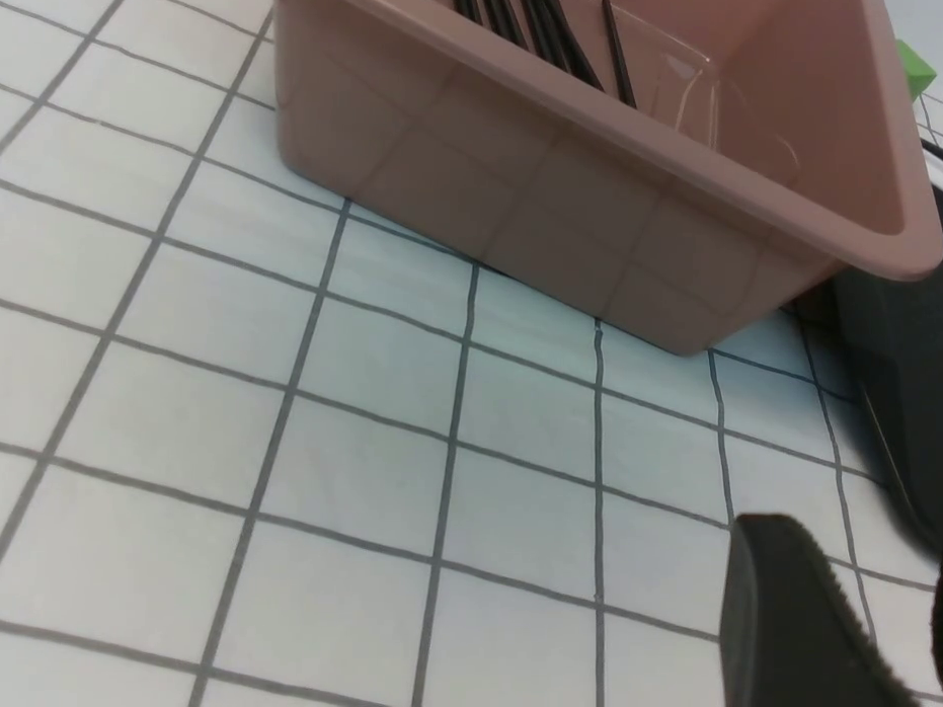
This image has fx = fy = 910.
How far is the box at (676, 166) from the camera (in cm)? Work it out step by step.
Actual span: about 21.4 cm
Opposite edges: (289, 166), (925, 166)
Span in the image = 925 - 289 = 636 px
Depth = focal length * actual span / span in the image = 910 * 21.4 / 636 = 30.6 cm
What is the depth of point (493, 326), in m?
0.32
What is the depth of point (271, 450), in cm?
25.0
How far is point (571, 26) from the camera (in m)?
0.47
